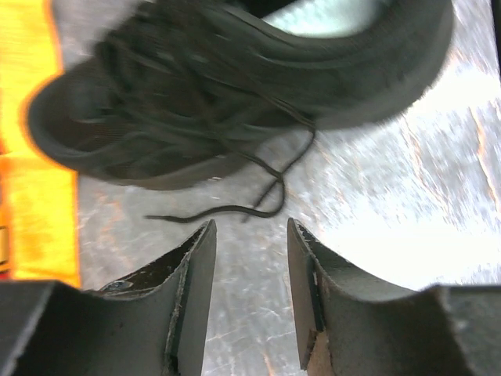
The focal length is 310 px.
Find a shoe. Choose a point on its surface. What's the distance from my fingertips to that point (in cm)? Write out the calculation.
Where the fingertips would meet: pixel (251, 227), depth ≈ 14.9 cm
Shoe: pixel (183, 89), depth ≈ 15.3 cm
Ahead = object depth - fingertip depth = 15.3 - 14.9 = 0.4 cm
Right of the fingertips ≈ -3.4 cm
Down from the fingertips ≈ -6.8 cm
Total distance = √(ahead² + right² + down²) = √(0.4² + (-3.4)² + (-6.8)²) = 7.6 cm
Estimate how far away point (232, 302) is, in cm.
23.7
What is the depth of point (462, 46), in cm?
21.0
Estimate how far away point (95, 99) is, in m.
0.177
